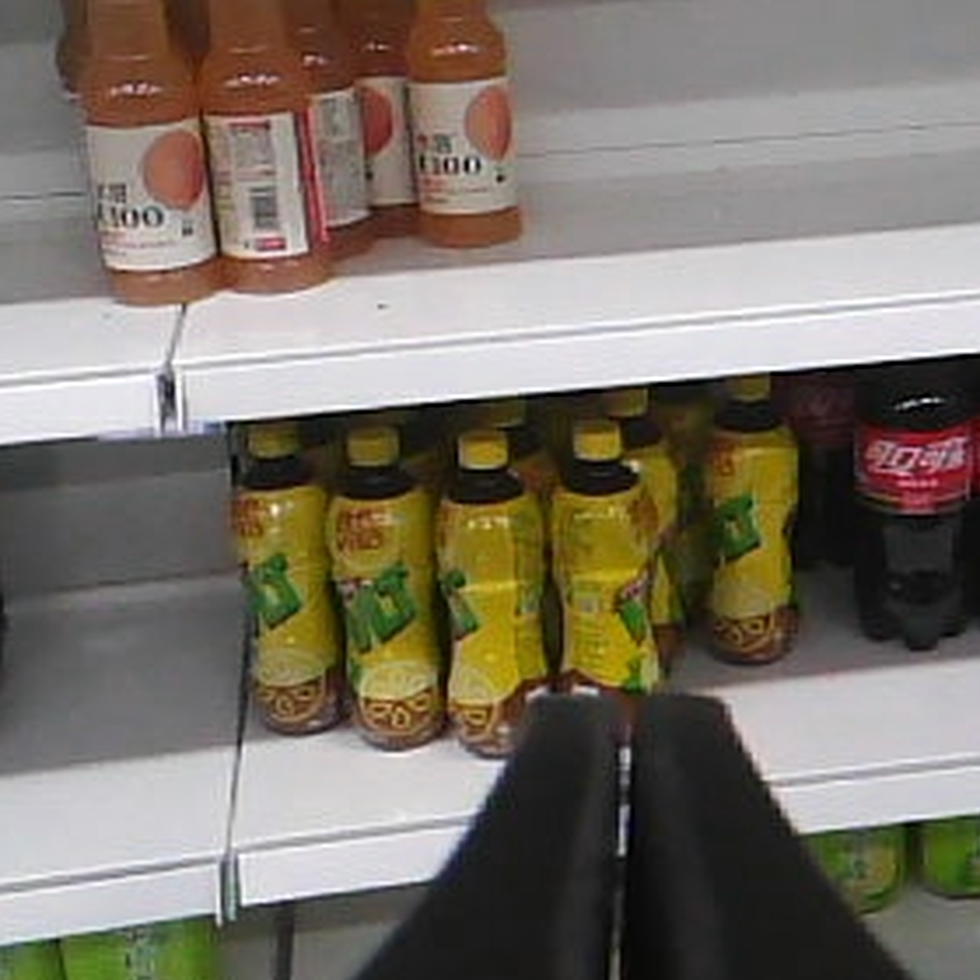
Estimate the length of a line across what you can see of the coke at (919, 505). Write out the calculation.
Actual size ~ 6.9 cm
Edges: (859, 505), (964, 505)
Apparent size = 964 - 859 = 105 px
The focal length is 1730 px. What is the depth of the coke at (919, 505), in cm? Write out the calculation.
Depth = focal length * actual size / apparent size = 1730 * 6.9 / 105 = 113.7 cm
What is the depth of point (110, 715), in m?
1.155
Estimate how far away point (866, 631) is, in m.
1.202
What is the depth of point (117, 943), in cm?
116.1
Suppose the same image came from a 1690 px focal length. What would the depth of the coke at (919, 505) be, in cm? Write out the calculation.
Depth = focal length * actual size / apparent size = 1690 * 6.9 / 105 = 111.1 cm
